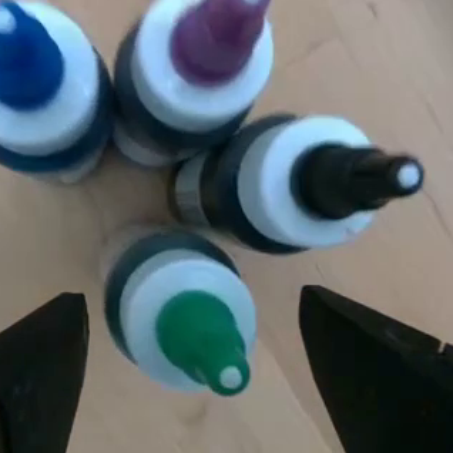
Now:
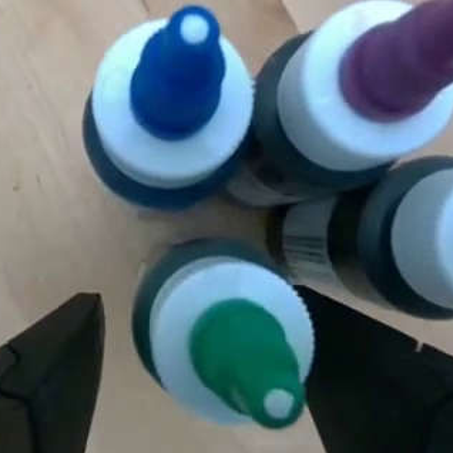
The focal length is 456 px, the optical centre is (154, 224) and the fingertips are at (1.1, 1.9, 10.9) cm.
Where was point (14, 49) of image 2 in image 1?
out of view
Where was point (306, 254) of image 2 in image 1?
[192, 211]
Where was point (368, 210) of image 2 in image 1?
[222, 167]
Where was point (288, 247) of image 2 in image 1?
[180, 204]
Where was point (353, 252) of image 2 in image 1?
[216, 206]
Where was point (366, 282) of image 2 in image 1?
[230, 231]
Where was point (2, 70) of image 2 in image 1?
out of view
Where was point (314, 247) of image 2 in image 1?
[194, 204]
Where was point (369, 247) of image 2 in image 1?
[225, 200]
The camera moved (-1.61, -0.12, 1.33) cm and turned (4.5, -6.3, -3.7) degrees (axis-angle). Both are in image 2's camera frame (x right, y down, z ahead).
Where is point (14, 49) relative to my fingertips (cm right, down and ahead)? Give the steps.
In image 1: out of view, so can't triangulate
Estimated depth ≈ 17.8 cm
Right of the camera = (x - centre x) * depth / focal length = (14 - 154) * 17.8 / 456 = -5.5 cm
Down from the camera = (y - centre y) * depth / focal length = (49 - 224) * 17.8 / 456 = -6.8 cm
Offset = (right, down, depth) - fingertips = (-5.5, -6.8, 17.8) - (1.1, 1.9, 10.9) = (-6.6, -8.7, 6.9) cm
Between the fingers? no
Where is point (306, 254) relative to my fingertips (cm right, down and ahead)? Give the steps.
In image 1: (192, 211)
Lens distortion: small
Without the rotation = (192, 211) rotated by (-4.5, 6.3, 3.7) degrees = (243, 251)
Disparity in x = 243 - 306 = -63 px
Pixels from centre = 243 - 154 = 89 px
Depth = (focal length * move right - pixels from centre * move ahead) / disparity = (456 * (-1.61) - 89 * 1.33) / (-63) = (-734.16 - 118.37) / (-63) = -852.53 / (-63) = 13.5 cm
Right of the camera = (x - centre x) * depth / focal length = (306 - 154) * 13.5 / 456 = 4.5 cm
Down from the camera = (y - centre y) * depth / focal length = (254 - 224) * 13.5 / 456 = 0.9 cm
Offset = (right, down, depth) - fingertips = (4.5, 0.9, 13.5) - (1.1, 1.9, 10.9) = (3.4, -1.0, 2.6) cm
Between the fingers? no
